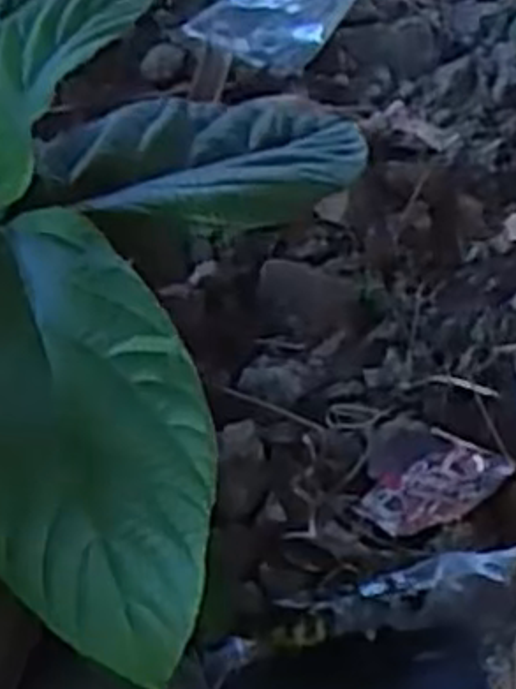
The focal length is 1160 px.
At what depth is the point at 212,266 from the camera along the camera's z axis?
1.06 metres

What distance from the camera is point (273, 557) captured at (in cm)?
85.9

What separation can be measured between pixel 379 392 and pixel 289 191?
1.333 feet

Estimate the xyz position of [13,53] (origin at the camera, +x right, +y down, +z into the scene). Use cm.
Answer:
(-11.1, -13.2, 52.6)

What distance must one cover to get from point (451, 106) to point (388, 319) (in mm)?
311

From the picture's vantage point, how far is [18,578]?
50.0 centimetres

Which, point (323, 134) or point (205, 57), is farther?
point (205, 57)

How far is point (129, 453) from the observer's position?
1.591 ft

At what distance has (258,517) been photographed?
86.9 cm

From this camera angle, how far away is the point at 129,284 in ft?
1.64

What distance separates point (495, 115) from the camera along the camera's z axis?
3.923 ft

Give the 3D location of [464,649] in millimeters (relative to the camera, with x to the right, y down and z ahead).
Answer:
(137, 204, 774)

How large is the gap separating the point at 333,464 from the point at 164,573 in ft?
1.46

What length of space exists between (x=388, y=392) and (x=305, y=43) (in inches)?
18.26

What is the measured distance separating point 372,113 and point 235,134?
23.26 inches

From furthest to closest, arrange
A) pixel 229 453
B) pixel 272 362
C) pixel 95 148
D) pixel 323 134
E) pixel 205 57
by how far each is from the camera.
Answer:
pixel 205 57, pixel 272 362, pixel 229 453, pixel 323 134, pixel 95 148

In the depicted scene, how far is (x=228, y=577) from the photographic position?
84.3 cm

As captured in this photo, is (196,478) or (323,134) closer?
(196,478)

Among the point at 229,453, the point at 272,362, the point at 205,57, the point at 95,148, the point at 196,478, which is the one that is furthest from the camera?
the point at 205,57

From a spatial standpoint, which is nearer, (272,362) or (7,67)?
(7,67)

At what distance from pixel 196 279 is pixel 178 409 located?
0.58 meters

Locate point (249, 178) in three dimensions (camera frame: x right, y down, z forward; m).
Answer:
(-0.005, -0.086, 0.606)

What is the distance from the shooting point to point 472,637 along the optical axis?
77.9 centimetres
